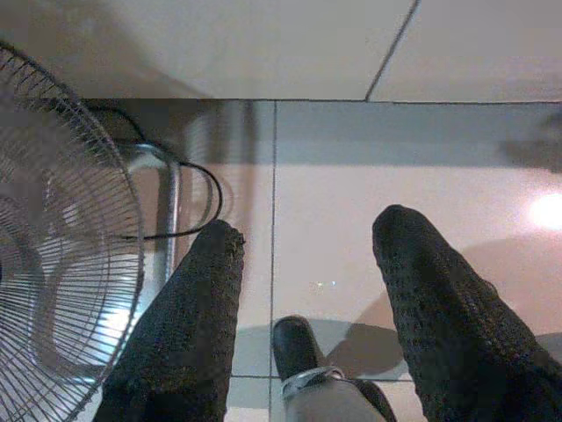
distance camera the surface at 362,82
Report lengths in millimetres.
The camera is 535 mm from the surface at 362,82.
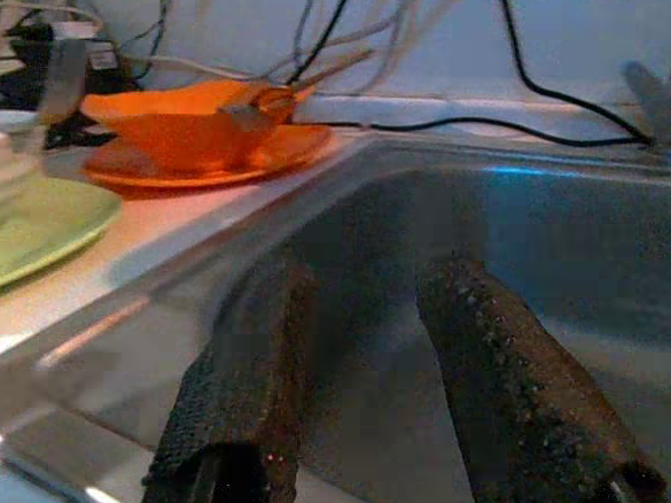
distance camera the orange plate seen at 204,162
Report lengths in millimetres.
The camera is 386 mm from the orange plate seen at 204,162.
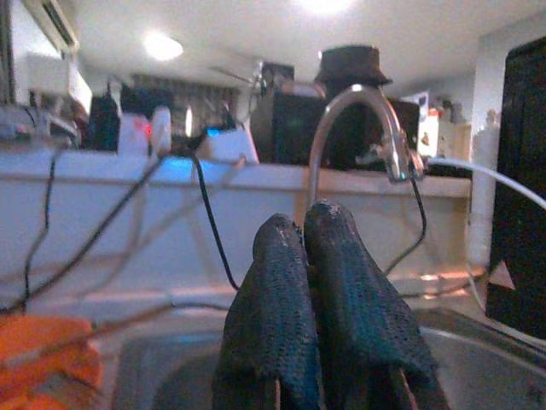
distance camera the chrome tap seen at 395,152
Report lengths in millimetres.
The camera is 366 mm from the chrome tap seen at 395,152.
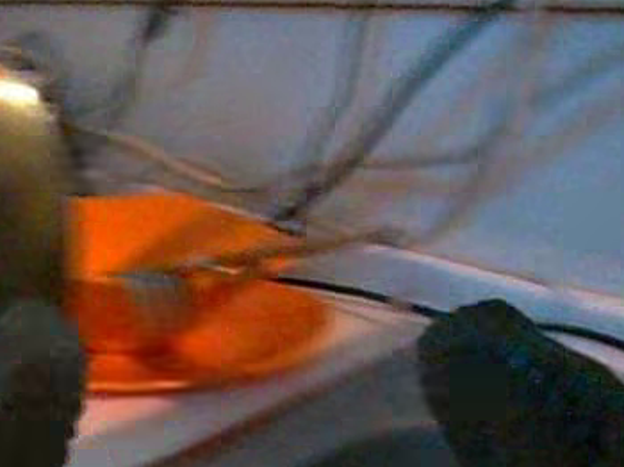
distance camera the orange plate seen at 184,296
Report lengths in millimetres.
The camera is 299 mm from the orange plate seen at 184,296.
